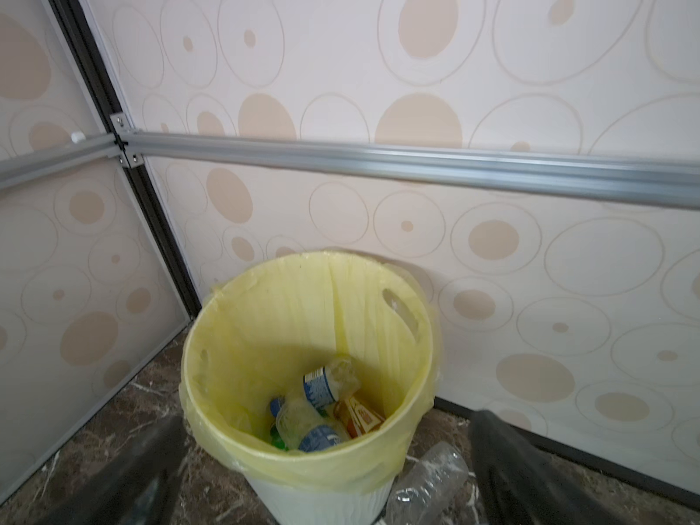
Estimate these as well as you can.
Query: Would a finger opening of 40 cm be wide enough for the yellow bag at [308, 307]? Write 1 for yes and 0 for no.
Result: 1
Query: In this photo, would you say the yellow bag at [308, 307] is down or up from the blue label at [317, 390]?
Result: Up.
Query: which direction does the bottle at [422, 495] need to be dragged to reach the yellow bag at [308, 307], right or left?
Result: Left.
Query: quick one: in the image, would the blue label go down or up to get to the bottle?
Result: Down.
